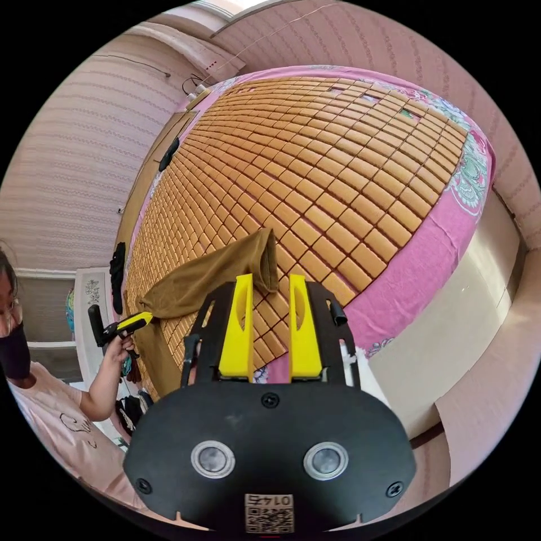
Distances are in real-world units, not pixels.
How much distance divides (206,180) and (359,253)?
37.9cm

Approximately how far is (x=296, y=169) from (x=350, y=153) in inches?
3.42

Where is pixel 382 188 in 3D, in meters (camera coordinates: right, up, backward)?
(0.137, 0.108, -0.149)

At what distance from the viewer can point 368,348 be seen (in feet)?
0.537

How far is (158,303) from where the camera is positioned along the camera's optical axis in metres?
0.424

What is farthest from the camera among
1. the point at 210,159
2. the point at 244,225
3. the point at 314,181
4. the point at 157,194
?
the point at 157,194

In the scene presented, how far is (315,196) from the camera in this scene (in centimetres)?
19.5

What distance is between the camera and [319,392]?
4.4cm

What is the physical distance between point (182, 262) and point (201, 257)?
0.099 metres

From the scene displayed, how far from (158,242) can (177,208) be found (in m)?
0.160

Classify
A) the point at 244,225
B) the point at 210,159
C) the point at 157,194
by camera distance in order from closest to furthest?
the point at 244,225 → the point at 210,159 → the point at 157,194

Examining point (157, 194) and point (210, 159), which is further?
point (157, 194)

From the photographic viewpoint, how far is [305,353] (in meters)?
0.064

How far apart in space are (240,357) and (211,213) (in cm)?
32.0

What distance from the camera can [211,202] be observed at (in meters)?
0.314

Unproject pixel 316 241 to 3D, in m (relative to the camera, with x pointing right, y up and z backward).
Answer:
(0.058, 0.044, -0.193)

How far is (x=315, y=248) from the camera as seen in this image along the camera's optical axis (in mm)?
194

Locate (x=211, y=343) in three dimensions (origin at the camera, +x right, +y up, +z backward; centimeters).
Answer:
(-2.9, -3.2, -6.8)

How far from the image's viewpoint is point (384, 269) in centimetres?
15.0

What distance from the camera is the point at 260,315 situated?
0.239 metres

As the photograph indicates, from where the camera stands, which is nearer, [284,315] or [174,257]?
[284,315]

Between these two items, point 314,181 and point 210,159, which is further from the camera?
point 210,159

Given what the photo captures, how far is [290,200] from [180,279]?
0.308 metres
